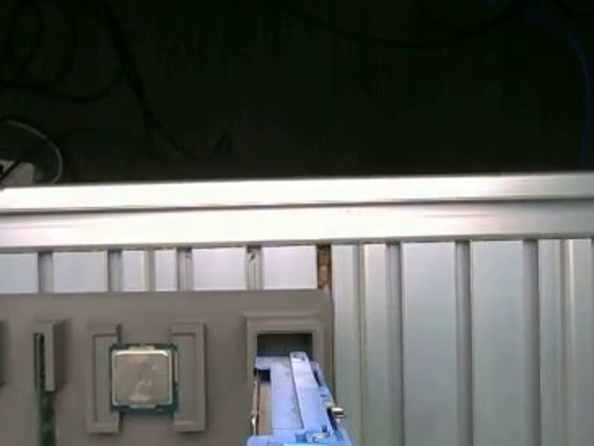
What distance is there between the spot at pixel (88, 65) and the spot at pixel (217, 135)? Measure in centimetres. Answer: 27.1 centimetres.
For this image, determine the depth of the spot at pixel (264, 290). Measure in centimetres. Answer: 36.1 centimetres.
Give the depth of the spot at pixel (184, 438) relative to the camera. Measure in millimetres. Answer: 352 millimetres.
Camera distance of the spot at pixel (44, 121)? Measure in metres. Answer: 1.176 metres.
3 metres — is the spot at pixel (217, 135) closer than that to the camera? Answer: Yes.
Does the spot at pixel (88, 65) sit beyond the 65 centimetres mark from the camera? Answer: Yes.
